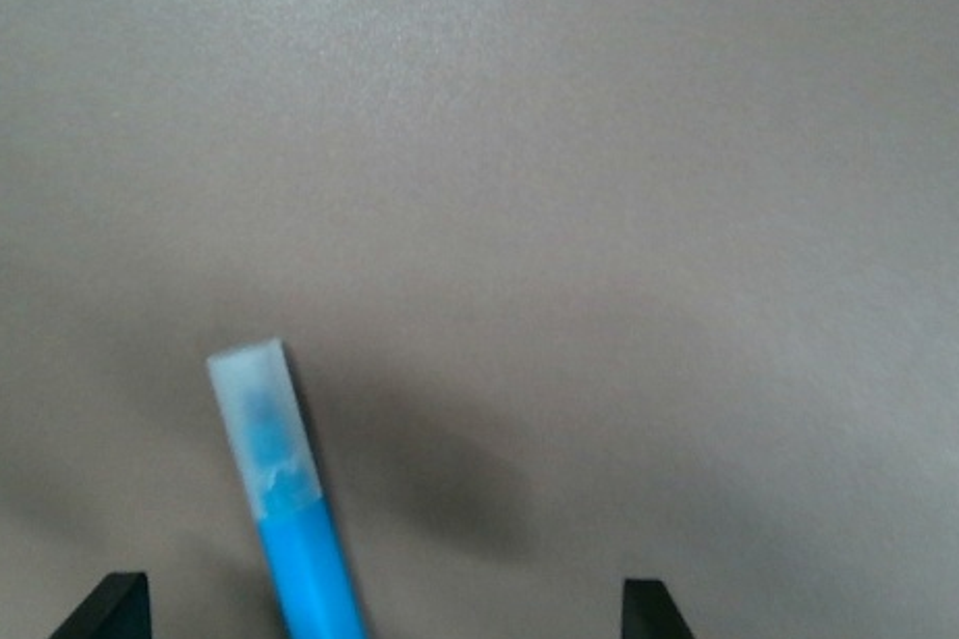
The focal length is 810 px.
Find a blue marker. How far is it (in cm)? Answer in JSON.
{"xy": [322, 606], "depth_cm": 17.1}
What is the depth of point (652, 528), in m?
0.177
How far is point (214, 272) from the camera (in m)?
0.170
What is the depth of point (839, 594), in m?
0.179
